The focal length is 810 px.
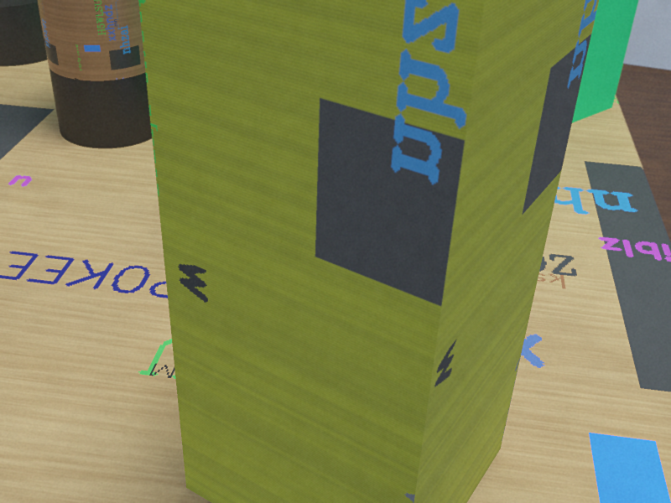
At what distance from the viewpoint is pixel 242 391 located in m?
0.21

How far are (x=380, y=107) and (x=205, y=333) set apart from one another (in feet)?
0.29

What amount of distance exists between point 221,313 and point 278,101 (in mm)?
65

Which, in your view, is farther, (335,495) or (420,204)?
(335,495)

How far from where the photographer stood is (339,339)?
0.18 m

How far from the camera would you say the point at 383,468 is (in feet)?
0.65

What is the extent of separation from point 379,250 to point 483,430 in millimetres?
98

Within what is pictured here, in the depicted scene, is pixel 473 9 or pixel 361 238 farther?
pixel 361 238

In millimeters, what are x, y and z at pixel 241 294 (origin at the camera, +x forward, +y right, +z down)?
(196, -23, 11)

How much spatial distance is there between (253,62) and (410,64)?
0.116 feet

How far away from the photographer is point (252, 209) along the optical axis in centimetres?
18.0

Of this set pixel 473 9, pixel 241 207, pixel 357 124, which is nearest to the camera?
pixel 473 9

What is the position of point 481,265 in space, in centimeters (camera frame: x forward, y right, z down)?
(17.8, 3.2, 0.3)

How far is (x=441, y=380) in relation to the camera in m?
0.18

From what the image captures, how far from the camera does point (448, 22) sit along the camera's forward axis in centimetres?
13.4

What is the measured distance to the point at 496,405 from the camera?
245mm

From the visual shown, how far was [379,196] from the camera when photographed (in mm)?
159

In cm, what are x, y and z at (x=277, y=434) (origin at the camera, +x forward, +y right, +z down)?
(21.5, -1.6, 4.9)

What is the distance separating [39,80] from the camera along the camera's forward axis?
525 millimetres

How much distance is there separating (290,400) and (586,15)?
11.7 centimetres

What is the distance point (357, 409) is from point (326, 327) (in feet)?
0.07

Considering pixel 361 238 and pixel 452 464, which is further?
pixel 452 464

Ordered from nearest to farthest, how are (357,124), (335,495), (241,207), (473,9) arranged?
(473,9)
(357,124)
(241,207)
(335,495)
